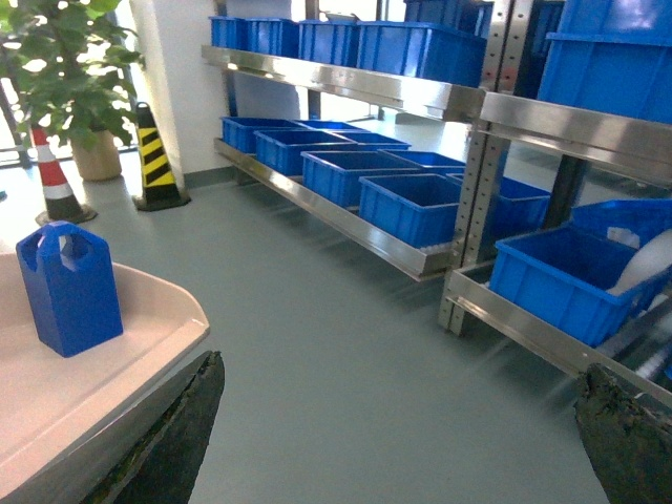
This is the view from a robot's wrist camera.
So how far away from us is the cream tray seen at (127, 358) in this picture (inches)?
12.0

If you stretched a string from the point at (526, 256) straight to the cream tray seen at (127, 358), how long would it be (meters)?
1.087

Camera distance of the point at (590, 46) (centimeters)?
90.8

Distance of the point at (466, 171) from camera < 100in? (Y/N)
Y

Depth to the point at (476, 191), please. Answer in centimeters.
135.2

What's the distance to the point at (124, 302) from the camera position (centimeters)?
34.7

